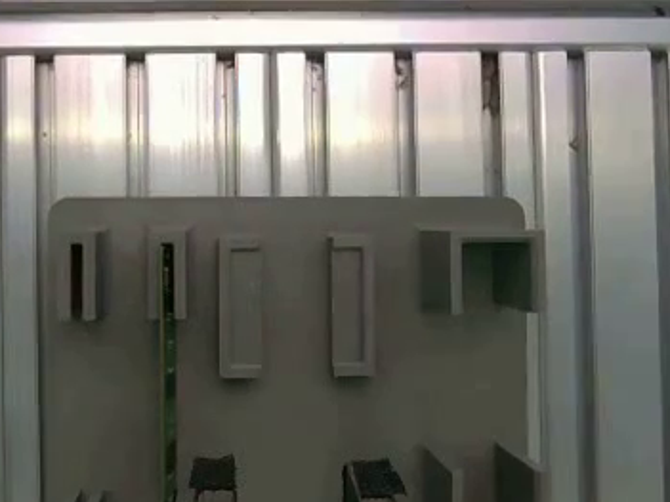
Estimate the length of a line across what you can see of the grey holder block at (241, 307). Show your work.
Real size ≈ 5.8 cm
Opposite edges: (241, 237), (241, 378)
Size in pixels = 378 - 237 = 141 px
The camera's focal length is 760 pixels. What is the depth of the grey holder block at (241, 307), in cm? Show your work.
Depth = focal length · real size / size in pixels = 760 · 5.8 / 141 = 31.3 cm
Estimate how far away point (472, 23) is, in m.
0.340
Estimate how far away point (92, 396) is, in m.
0.320
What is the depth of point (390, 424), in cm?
32.5
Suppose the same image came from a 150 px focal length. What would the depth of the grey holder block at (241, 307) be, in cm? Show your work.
Depth = focal length · real size / size in pixels = 150 · 5.8 / 141 = 6.2 cm
